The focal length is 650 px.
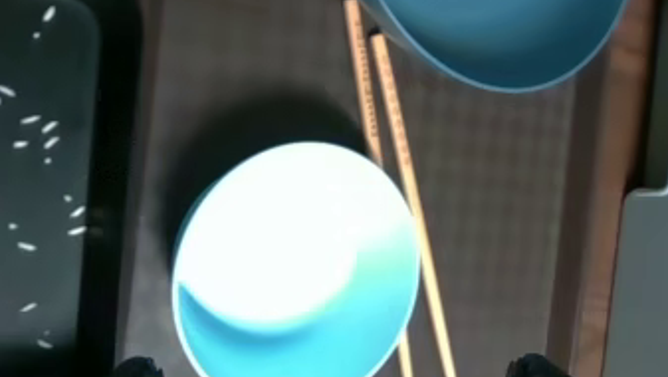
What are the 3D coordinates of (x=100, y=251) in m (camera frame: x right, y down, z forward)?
(-0.103, 0.027, 0.283)

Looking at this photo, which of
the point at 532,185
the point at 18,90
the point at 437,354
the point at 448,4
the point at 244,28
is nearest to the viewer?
the point at 18,90

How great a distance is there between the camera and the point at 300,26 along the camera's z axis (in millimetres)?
325

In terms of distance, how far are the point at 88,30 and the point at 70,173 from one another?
63mm

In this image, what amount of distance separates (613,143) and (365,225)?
222mm

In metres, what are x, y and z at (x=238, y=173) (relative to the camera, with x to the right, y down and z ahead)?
(-0.042, -0.007, 0.282)

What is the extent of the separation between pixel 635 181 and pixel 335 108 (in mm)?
252

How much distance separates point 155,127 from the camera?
0.966 feet

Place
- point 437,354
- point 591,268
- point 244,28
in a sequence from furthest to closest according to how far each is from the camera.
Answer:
1. point 591,268
2. point 437,354
3. point 244,28

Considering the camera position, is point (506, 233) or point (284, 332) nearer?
point (284, 332)

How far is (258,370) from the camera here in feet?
1.005

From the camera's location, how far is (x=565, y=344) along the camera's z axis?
426mm

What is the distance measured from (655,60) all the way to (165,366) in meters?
0.392

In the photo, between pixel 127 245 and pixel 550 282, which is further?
pixel 550 282

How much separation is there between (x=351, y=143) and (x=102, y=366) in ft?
0.535

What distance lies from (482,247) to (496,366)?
7.8 cm

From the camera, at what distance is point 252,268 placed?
320 mm

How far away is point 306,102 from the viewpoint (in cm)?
33.0

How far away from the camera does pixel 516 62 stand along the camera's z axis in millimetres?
363

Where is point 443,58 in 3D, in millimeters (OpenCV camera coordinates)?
(58, -70, 343)

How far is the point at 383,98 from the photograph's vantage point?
0.352 meters

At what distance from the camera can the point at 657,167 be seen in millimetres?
446
